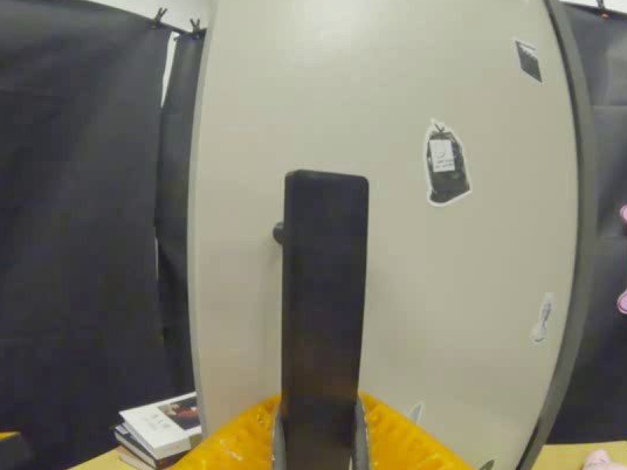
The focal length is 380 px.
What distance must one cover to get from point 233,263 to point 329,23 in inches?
5.30

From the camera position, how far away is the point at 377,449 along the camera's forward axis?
92 mm

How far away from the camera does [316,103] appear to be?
0.151 m

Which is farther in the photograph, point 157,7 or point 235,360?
point 157,7

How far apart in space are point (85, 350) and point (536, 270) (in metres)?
1.130

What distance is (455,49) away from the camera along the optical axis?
19.7 centimetres

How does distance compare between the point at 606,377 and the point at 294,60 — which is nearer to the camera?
the point at 294,60

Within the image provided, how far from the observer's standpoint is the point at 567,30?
0.908 ft

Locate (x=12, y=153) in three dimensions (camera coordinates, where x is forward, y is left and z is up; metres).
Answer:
(0.788, 0.856, 0.277)

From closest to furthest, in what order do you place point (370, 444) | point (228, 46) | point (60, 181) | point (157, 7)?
point (370, 444), point (228, 46), point (60, 181), point (157, 7)

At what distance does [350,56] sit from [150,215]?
1092 millimetres

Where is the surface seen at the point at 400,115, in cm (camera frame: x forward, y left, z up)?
(17.3, -4.3, 6.8)

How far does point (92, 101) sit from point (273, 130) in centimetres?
113.0

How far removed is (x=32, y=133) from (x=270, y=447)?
1158mm

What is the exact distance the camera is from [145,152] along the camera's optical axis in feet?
3.589

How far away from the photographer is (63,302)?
92.8 centimetres

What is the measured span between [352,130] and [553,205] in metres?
0.205

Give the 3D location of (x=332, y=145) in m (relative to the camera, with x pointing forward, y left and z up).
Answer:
(0.154, -0.008, 0.043)

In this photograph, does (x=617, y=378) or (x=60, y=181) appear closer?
(x=617, y=378)

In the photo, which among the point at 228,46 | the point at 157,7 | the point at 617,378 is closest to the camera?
the point at 228,46

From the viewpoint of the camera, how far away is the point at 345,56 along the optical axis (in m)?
0.158

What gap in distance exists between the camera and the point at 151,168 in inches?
43.67

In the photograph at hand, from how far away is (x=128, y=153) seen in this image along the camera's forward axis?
105.6cm
